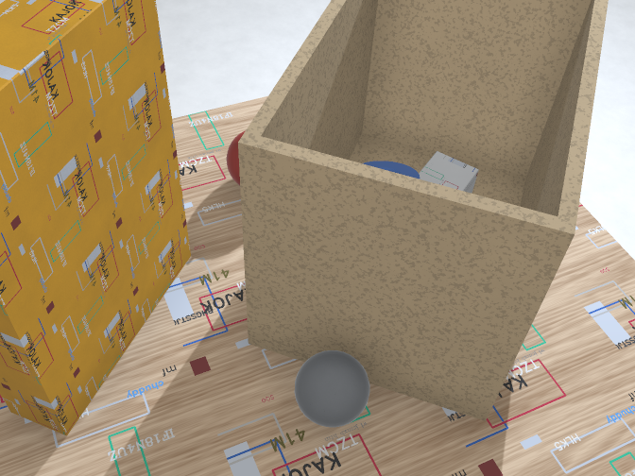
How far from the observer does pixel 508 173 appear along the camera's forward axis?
738 mm

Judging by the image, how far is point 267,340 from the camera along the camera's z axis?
1.890ft

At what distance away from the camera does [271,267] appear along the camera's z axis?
504 mm

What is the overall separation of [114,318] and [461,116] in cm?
38.9

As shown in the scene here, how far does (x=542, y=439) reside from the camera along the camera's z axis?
545 millimetres

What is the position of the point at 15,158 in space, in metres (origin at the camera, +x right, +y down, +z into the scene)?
(-0.159, -0.042, 0.376)

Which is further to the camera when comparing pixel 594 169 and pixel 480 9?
pixel 594 169

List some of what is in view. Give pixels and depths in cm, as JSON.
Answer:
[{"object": "ball", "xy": [332, 388], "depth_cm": 50.6}]

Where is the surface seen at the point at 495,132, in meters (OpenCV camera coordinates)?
(0.179, -0.106, 0.710)

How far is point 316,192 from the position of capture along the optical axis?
17.04 inches

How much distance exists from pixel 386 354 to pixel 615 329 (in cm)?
22.5

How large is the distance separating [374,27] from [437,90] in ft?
0.286

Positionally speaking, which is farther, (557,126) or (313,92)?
(557,126)

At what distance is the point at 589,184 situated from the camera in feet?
6.646

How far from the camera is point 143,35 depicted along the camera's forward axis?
0.455 meters

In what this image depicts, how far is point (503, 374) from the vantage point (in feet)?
1.645

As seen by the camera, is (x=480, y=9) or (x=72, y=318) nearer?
(x=72, y=318)

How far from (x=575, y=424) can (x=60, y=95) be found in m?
0.441
